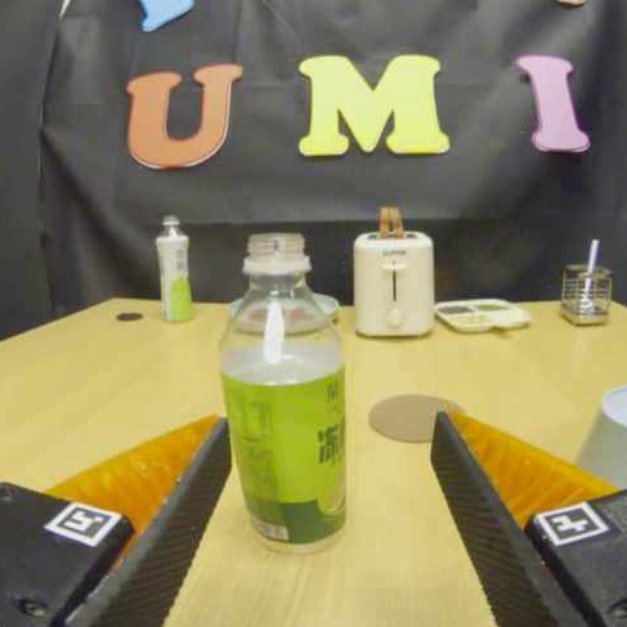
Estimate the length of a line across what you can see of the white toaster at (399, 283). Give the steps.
Actual size ~ 12.1 cm
Endpoints: (354, 283), (433, 283)
Size in pixels = 433 - 354 = 79 px
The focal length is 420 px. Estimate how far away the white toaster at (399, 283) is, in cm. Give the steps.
Depth = focal length * actual size / size in pixels = 420 * 12.1 / 79 = 64.3 cm
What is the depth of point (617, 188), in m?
0.831
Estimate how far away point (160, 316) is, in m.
0.783
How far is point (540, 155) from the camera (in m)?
0.852
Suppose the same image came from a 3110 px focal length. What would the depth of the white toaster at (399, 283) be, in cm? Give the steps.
Depth = focal length * actual size / size in pixels = 3110 * 12.1 / 79 = 476.3 cm
